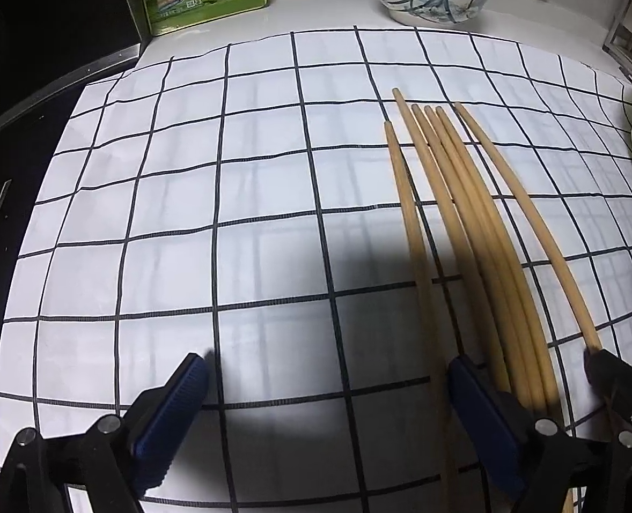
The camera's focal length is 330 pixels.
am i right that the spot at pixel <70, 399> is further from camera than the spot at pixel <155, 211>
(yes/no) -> No
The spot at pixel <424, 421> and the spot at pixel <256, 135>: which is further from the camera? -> The spot at pixel <256, 135> is further away.
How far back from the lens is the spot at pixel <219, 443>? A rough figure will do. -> The camera is 10 cm from the spot at pixel <219, 443>.
